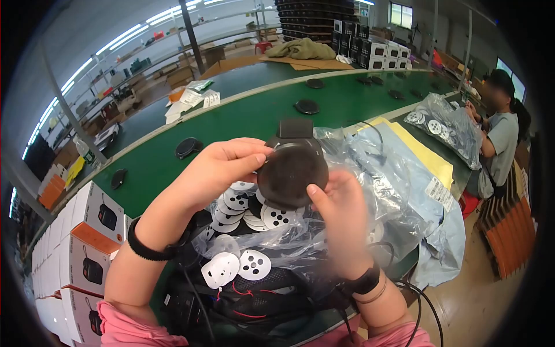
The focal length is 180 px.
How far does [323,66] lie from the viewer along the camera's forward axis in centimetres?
88.4

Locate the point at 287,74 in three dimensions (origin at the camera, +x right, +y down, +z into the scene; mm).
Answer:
(89, -550, 845)

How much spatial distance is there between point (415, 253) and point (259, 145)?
40.4cm

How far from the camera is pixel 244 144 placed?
0.198m

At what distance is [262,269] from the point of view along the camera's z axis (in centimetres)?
25.8

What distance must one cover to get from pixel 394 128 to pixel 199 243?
2.156 ft

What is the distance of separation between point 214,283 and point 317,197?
0.757 ft

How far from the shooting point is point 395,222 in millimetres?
261

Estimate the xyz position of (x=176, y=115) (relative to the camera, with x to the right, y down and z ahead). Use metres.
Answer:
(-0.438, -0.284, 0.707)

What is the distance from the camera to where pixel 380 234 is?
0.302 m

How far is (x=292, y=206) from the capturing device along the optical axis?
0.790 ft

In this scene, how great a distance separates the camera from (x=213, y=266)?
0.277 m

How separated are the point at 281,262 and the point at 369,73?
1191 millimetres

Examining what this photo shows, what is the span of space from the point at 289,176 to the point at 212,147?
3.82 inches

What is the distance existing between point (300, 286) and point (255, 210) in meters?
0.168

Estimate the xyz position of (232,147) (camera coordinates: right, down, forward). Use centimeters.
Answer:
(-4.2, -3.2, 19.0)

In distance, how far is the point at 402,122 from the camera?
0.538m

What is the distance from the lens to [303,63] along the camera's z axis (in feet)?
3.025
